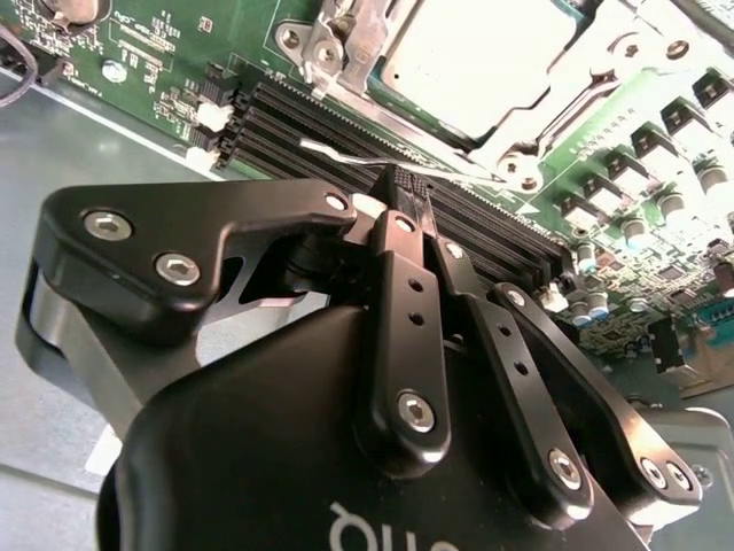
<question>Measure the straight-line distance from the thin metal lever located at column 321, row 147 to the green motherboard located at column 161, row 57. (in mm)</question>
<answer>The real-world distance between the thin metal lever located at column 321, row 147 and the green motherboard located at column 161, row 57 is approximately 63 mm.</answer>
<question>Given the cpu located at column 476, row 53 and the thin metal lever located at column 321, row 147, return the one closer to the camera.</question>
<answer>For the cpu located at column 476, row 53 versus the thin metal lever located at column 321, row 147, closer to the camera is the cpu.</answer>
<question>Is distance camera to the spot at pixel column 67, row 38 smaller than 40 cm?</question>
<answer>Yes</answer>
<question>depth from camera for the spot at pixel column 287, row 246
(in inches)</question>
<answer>Seen from the camera, the spot at pixel column 287, row 246 lies at a depth of 4.6 in.</answer>
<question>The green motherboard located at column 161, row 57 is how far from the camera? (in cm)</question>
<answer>From the lens, the green motherboard located at column 161, row 57 is about 15.7 cm away.</answer>
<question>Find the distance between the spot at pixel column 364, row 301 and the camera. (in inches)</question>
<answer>Looking through the camera, the spot at pixel column 364, row 301 is about 4.1 in away.</answer>
